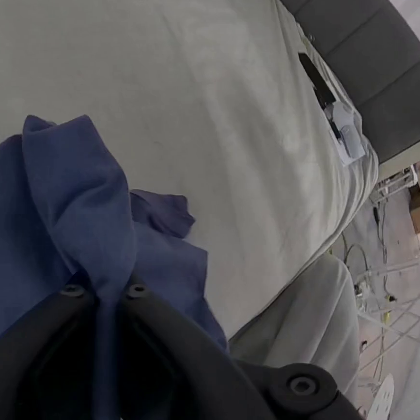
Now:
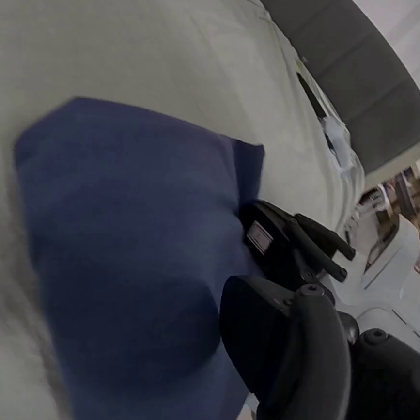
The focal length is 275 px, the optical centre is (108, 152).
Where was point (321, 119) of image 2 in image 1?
[328, 105]
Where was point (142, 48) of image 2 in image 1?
[87, 71]
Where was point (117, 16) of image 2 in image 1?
[63, 39]
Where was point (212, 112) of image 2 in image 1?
[167, 129]
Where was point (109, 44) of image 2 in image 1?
[46, 78]
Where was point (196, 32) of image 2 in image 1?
[166, 32]
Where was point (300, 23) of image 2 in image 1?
out of view
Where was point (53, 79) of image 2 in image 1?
out of view
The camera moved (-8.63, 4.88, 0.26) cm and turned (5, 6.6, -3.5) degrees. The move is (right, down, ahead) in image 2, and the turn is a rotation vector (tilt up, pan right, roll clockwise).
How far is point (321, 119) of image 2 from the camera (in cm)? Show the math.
Match in image 1: (328, 105)
Lens distortion: too large to triangulate
Depth ≈ 56.0 cm
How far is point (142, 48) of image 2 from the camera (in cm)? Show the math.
Match in image 1: (87, 71)
Lens distortion: too large to triangulate
Depth ≈ 27.8 cm
